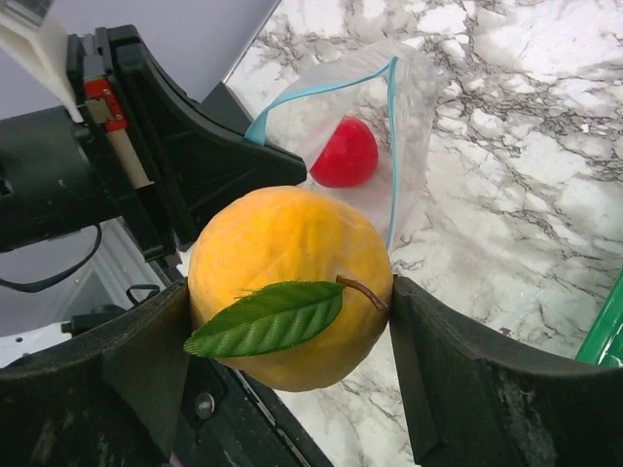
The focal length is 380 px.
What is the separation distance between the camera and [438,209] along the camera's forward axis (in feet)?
1.27

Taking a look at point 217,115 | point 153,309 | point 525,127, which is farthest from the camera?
point 217,115

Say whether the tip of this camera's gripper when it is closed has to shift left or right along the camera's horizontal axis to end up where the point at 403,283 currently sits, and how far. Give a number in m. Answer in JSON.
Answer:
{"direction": "right", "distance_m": 0.037}

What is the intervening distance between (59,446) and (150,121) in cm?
13.3

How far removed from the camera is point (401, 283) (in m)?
0.13

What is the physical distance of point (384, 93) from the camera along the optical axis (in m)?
0.45

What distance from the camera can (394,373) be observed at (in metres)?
0.37

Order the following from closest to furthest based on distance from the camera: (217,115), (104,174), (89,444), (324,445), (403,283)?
(89,444) < (403,283) < (104,174) < (324,445) < (217,115)

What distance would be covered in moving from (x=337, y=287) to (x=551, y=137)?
33.5 cm

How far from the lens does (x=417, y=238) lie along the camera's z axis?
390 mm

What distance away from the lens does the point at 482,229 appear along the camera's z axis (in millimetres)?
361

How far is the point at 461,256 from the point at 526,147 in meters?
0.12

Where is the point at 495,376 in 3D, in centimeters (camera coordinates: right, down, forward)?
(2.9, 2.3, 6.1)

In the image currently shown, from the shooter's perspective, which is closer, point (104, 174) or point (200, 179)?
point (104, 174)

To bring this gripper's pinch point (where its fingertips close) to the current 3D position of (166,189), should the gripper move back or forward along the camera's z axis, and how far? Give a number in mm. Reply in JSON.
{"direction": "forward", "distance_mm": 32}

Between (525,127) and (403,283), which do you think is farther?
(525,127)

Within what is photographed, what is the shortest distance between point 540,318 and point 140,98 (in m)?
0.34

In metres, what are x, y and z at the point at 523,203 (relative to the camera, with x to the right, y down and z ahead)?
(0.192, -0.030, 0.349)

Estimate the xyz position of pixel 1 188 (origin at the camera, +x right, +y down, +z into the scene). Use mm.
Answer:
(-128, -20, 154)

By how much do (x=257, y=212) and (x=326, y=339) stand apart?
0.150 feet

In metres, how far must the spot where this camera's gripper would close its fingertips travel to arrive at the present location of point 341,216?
0.04

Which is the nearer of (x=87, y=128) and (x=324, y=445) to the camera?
(x=87, y=128)

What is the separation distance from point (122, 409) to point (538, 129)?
0.40 m

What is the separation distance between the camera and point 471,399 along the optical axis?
71 mm

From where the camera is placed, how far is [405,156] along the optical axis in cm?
41.3

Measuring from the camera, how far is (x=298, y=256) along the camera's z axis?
0.385 feet

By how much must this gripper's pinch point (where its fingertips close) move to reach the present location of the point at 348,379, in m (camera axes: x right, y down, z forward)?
(0.040, 0.128, 0.243)
